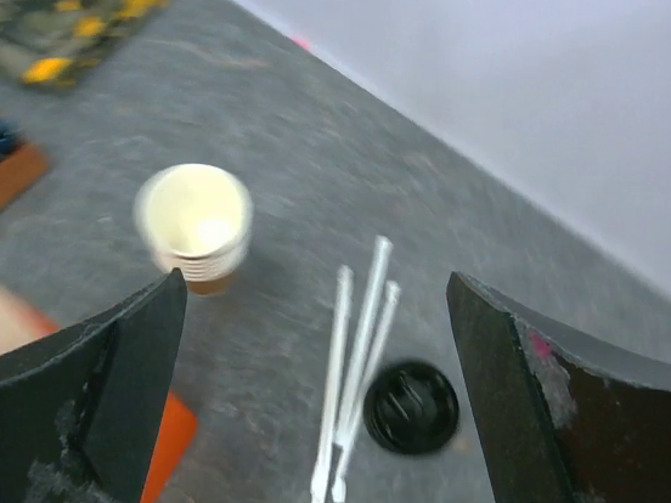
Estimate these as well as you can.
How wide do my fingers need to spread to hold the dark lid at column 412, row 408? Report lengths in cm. 9.4 centimetres
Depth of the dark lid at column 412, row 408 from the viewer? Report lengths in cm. 47.5 centimetres
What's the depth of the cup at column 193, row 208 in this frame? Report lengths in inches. 16.0 inches
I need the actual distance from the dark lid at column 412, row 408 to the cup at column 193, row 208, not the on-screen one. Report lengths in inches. 11.5 inches
